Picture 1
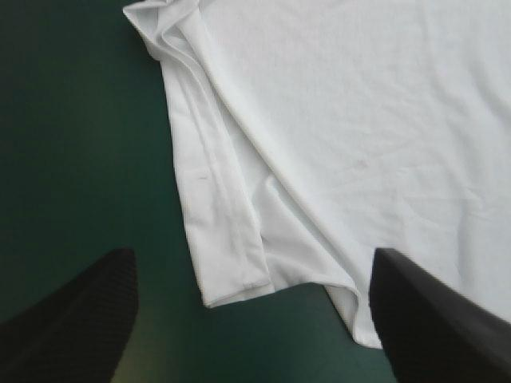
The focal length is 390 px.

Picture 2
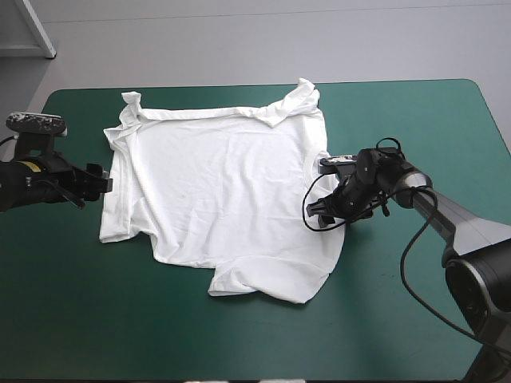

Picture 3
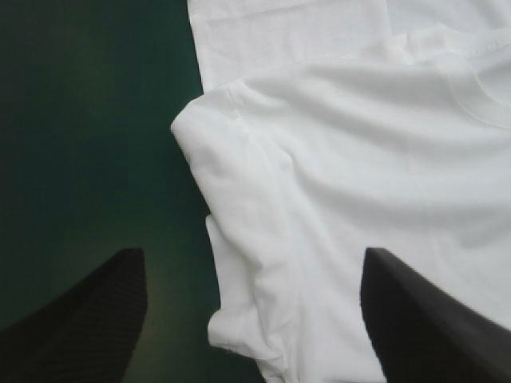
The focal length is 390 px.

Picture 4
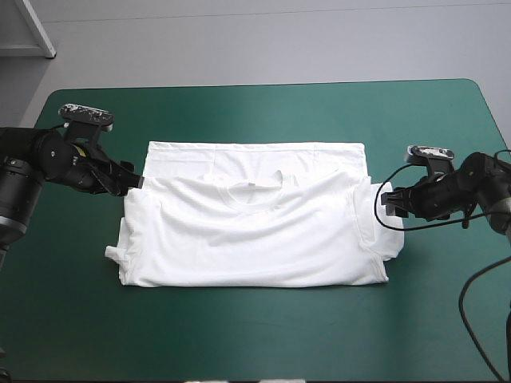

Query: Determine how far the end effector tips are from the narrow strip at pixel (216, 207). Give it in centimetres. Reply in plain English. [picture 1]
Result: Distance from the fingertips to the narrow strip at pixel (216, 207): 24.6 cm.
